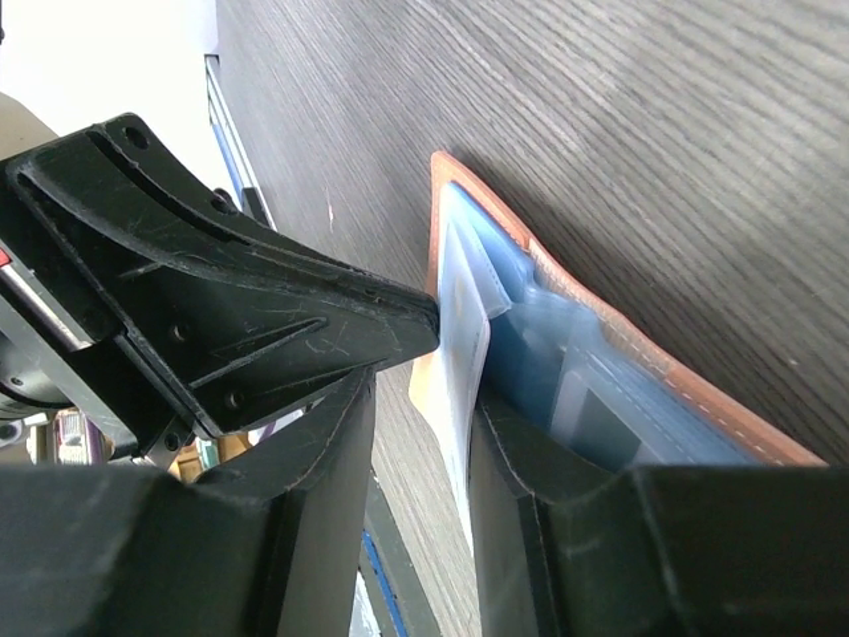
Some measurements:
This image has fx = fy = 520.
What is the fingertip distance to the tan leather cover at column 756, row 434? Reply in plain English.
Roughly 8.6 centimetres.
